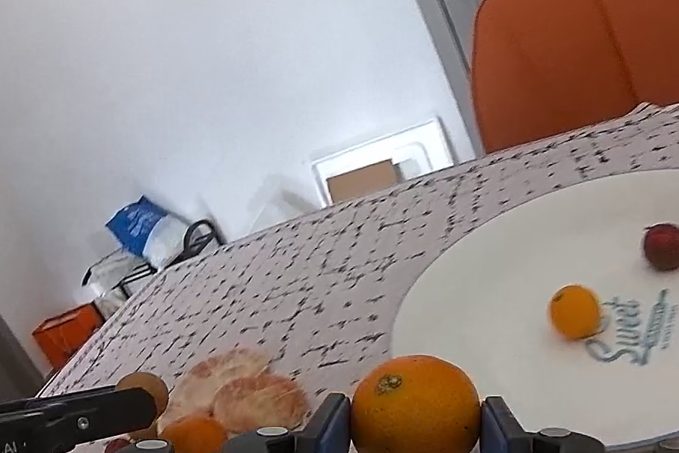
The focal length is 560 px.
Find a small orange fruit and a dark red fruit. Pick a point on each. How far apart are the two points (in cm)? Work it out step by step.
Small orange fruit: pixel (574, 311), depth ~ 25.1 cm
Dark red fruit: pixel (665, 247), depth ~ 26.8 cm
Gap across the image ~ 6.3 cm
Depth gap = 26.8 - 25.1 = 1.7 cm
Distance = sqrt(gap across the image**2 + depth gap**2) = sqrt(6.3**2 + 1.7**2) = 6.5 cm
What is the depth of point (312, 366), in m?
0.339
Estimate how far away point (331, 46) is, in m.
1.693
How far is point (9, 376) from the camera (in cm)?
226.9
